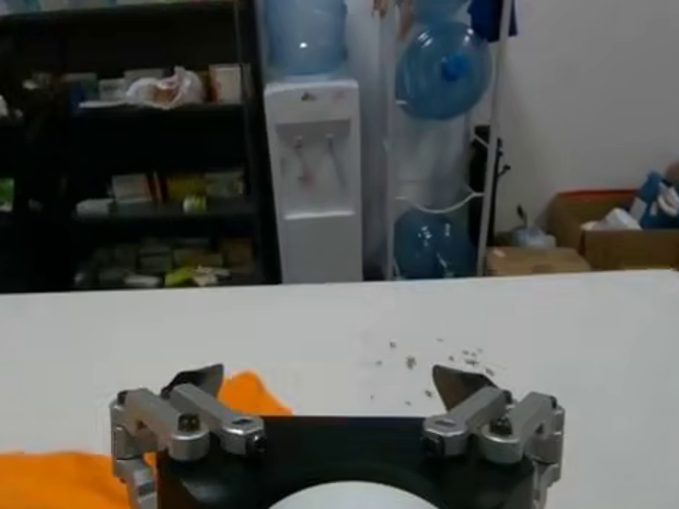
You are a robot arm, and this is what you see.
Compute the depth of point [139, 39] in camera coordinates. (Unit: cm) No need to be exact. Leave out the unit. 168
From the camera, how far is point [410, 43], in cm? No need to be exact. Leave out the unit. 146
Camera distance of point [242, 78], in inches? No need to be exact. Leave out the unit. 61
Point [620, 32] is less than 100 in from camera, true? Yep.
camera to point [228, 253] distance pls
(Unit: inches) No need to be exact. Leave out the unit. 78
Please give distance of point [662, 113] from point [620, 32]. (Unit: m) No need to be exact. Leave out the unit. 0.37
